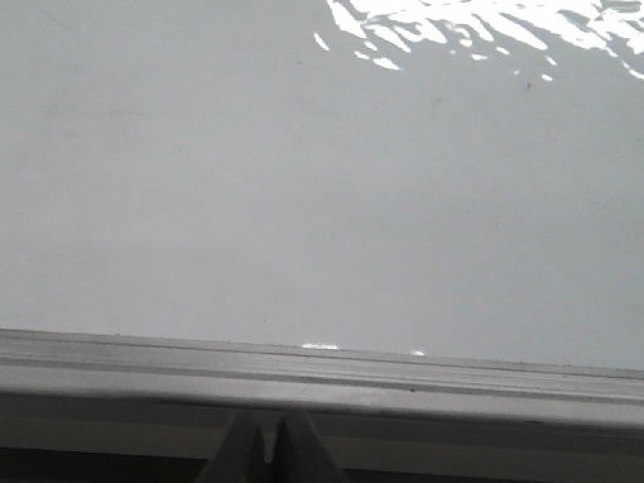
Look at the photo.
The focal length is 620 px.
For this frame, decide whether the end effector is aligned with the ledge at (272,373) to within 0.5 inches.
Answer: no
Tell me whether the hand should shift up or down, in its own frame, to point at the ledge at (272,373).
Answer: down
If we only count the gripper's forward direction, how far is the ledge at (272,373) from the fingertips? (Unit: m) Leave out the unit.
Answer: 0.074
